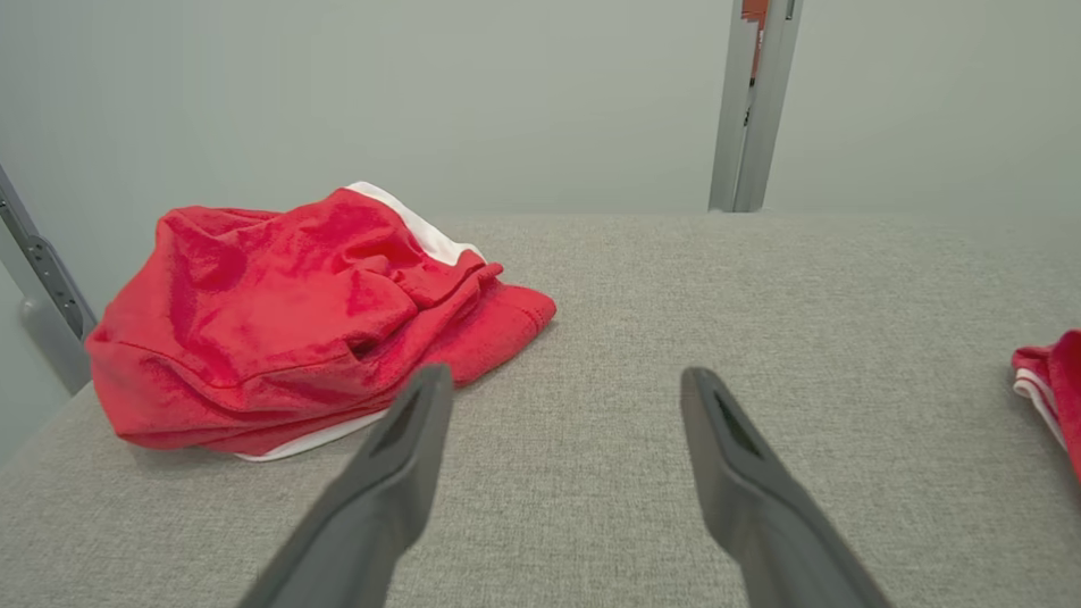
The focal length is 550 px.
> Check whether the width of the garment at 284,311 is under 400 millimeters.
yes
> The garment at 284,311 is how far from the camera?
roughly 24.4 centimeters
